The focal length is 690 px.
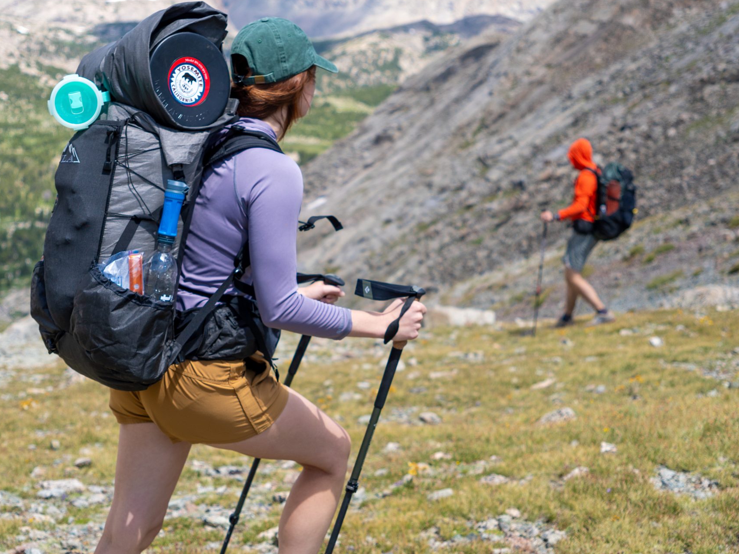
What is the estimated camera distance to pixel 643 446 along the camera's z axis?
7967 millimetres

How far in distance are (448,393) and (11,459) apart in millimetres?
7563

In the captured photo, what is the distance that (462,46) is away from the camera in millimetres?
79815

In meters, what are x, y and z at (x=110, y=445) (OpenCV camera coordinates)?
(-3.99, 2.59, 10.48)

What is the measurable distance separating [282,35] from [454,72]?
78149mm

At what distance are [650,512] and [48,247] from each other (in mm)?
5719

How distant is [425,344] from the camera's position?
65.3 ft

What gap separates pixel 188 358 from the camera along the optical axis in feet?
11.4

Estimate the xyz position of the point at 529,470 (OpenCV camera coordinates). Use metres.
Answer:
(1.81, 2.21, 7.88)

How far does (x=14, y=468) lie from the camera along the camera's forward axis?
30.2ft

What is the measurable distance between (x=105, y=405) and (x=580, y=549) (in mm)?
10508

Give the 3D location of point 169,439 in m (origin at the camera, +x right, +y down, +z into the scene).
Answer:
(-1.11, 0.90, 3.77)

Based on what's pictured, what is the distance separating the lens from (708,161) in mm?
33414

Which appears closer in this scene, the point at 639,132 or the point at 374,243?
the point at 639,132

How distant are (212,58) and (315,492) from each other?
2506 millimetres

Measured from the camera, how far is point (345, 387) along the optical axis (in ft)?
47.3

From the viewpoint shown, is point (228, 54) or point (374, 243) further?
point (374, 243)

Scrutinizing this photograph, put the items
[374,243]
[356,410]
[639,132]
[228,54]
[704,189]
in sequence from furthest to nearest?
[374,243] > [639,132] > [704,189] > [356,410] > [228,54]

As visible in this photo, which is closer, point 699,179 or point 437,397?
point 437,397

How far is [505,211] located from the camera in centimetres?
4055

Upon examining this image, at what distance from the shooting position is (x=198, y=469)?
31.0ft

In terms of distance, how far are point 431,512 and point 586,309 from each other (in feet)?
61.5

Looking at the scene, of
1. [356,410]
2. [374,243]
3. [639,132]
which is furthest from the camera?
[374,243]
